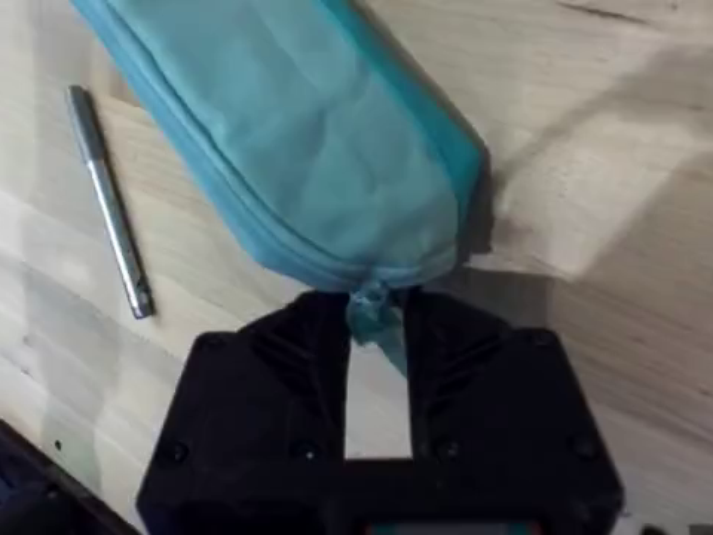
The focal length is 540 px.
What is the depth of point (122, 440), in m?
0.37
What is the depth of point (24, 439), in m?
0.43
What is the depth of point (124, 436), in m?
0.37
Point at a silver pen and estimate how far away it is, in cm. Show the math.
Pixel: (79, 98)
Edge pixels: (74, 87), (145, 317)
Apparent span = √((145 − 74)² + (317 − 87)²) = 241 px
True span ≈ 14.0 cm
Distance = focal length × true span / apparent span = 540 × 14.0 / 241 = 31.4 cm
